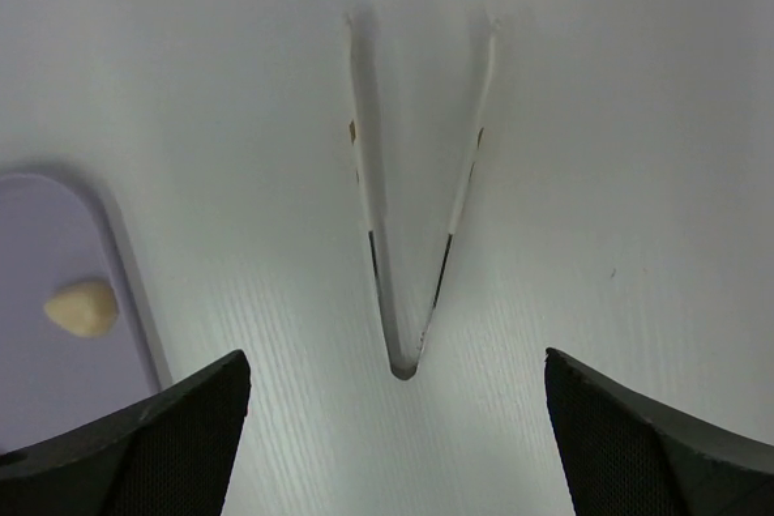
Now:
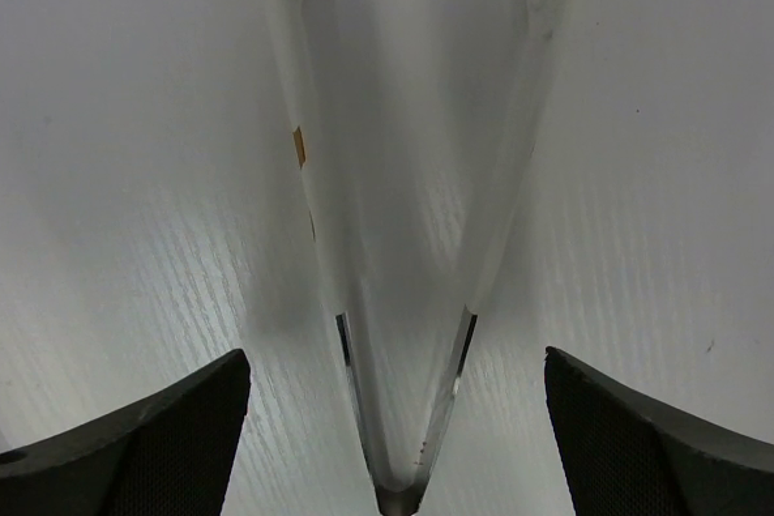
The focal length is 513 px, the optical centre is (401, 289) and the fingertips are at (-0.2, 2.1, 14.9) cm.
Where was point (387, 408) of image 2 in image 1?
[399, 309]
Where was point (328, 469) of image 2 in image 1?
[360, 345]
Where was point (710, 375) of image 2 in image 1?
[615, 294]
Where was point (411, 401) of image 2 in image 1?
[415, 304]
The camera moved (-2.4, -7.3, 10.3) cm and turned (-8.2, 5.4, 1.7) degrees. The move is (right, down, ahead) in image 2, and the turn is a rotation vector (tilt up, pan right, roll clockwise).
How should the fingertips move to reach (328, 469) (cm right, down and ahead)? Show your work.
In image 1: (360, 345)
Lens distortion: small
Without the rotation = (360, 345) rotated by (8.2, -5.4, -1.7) degrees = (312, 273)
Parallax in y = 273 - 469 = -196 px
Pixels from centre = 273 - 289 = -16 px
Depth = (focal length * move down - pixels from centre * move ahead) / parallax = (513 * (-7.3) - (-16) * 10.3) / (-196) = (-3744.9 - (-164.8)) / (-196) = -3580.1 / (-196) = 18.3 cm
Right of the camera = (x - centre x) * depth / focal length = (328 - 401) * 18.3 / 513 = -2.6 cm
Down from the camera = (y - centre y) * depth / focal length = (469 - 289) * 18.3 / 513 = 6.4 cm
From the fingertips = (right, down, depth) - fingertips = (-2.6, 6.4, 18.3) - (-0.2, 2.1, 14.9) = (-2.4, 4.3, 3.4) cm
If I closed now, would that point be between the fingertips? no
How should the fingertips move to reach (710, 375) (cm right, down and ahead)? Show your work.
In image 1: (615, 294)
Lens distortion: small
Without the rotation = (615, 294) rotated by (8.2, -5.4, -1.7) degrees = (561, 216)
Parallax in y = 216 - 375 = -159 px
Pixels from centre = 216 - 289 = -73 px
Depth = (focal length * move down - pixels from centre * move ahead) / parallax = (513 * (-7.3) - (-73) * 10.3) / (-159) = (-3744.9 - (-751.9)) / (-159) = -2993 / (-159) = 18.8 cm
Right of the camera ~ 11.5 cm
Down from the camera ~ 3.2 cm
From the fingertips = (right, down, depth) - fingertips = (11.5, 3.2, 18.8) - (-0.2, 2.1, 14.9) = (11.7, 1.1, 3.9) cm
If I closed now, would that point be between the fingertips? no
